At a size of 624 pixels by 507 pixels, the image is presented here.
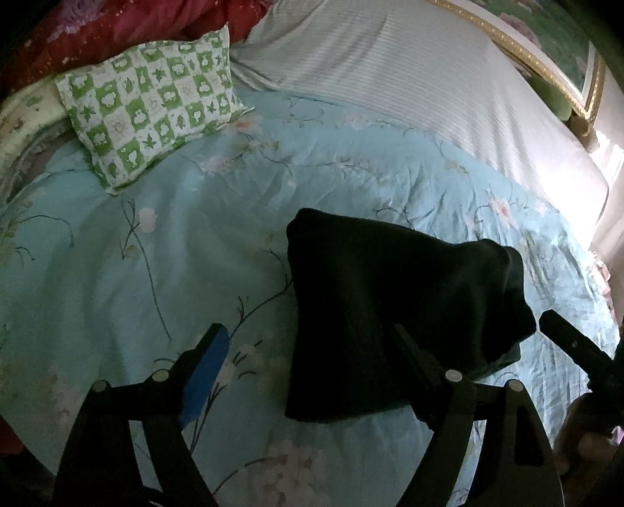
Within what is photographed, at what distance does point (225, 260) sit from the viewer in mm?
226

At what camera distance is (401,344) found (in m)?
0.097

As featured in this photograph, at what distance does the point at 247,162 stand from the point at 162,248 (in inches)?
7.18

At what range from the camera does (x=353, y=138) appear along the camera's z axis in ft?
1.358

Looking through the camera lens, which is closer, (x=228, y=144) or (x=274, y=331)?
(x=274, y=331)

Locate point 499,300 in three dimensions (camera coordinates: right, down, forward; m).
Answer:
(0.181, 0.036, 0.171)

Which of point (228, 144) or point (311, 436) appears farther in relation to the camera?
point (228, 144)

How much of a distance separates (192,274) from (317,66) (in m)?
0.512

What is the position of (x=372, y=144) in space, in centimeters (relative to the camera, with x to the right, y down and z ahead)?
(12.7, -22.9, 41.2)

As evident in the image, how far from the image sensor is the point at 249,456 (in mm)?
124

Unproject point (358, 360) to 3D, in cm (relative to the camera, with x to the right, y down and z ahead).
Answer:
(3.0, 5.7, 12.9)

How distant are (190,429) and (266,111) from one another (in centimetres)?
54.2

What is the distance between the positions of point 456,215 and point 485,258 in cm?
20.4

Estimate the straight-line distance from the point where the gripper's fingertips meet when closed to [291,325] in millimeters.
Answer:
70

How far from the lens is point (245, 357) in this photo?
6.81 inches

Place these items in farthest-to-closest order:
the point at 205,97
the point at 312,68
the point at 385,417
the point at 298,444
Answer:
1. the point at 312,68
2. the point at 205,97
3. the point at 385,417
4. the point at 298,444

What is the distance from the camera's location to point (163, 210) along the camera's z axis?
0.773 ft

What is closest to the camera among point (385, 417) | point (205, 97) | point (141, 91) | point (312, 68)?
point (385, 417)

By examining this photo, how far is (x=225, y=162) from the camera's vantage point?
12.44 inches

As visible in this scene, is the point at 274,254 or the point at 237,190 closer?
the point at 274,254

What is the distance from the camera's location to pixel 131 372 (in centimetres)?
13.9

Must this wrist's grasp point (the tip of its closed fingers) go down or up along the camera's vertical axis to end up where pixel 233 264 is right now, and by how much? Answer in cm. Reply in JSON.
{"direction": "up", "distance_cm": 3.3}

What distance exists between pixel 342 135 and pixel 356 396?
0.438m

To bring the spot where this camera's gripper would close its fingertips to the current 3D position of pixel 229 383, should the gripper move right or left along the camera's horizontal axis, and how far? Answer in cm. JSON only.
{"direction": "left", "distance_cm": 5.8}

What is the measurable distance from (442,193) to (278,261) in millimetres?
327

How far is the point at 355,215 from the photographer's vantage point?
297 mm

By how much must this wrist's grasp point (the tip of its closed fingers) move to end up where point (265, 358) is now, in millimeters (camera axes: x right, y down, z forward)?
(-32, 40, 45)
